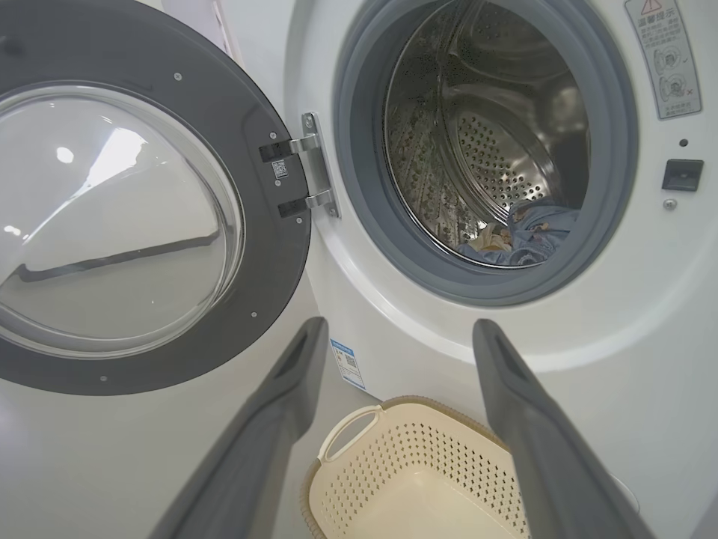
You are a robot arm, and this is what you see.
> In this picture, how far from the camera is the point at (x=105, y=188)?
0.372 meters, roughly.
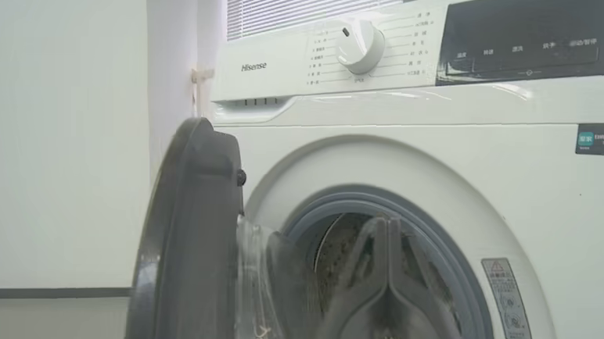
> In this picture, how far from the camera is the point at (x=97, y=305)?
1.623 meters, roughly.
